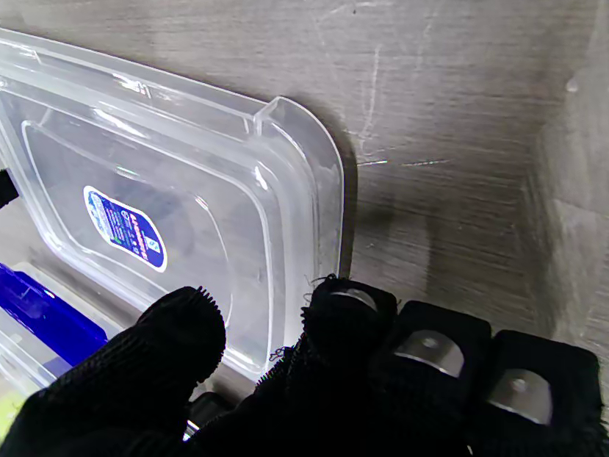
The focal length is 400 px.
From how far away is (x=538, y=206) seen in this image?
0.311 feet

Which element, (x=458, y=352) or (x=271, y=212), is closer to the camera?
(x=458, y=352)

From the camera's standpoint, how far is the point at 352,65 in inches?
3.97

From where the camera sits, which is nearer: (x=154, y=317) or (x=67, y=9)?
(x=154, y=317)

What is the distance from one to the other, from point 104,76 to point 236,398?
0.692ft

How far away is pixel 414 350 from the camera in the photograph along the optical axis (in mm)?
93

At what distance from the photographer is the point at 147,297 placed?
22.6cm

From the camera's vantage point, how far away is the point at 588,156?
0.09 meters

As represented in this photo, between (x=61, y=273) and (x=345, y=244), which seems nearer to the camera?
(x=345, y=244)

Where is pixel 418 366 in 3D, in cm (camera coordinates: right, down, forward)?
(2.6, 3.1, 9.0)

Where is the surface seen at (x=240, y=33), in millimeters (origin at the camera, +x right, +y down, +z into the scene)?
(-18, -53, 113)

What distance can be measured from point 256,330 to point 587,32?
0.15 metres

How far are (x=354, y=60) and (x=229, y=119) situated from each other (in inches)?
1.77

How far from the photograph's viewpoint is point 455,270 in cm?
11.6

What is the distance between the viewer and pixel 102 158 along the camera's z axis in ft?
0.58

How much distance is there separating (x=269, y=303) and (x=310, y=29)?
0.10 metres

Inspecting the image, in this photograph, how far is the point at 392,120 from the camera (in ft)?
0.34

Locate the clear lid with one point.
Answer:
(149, 189)
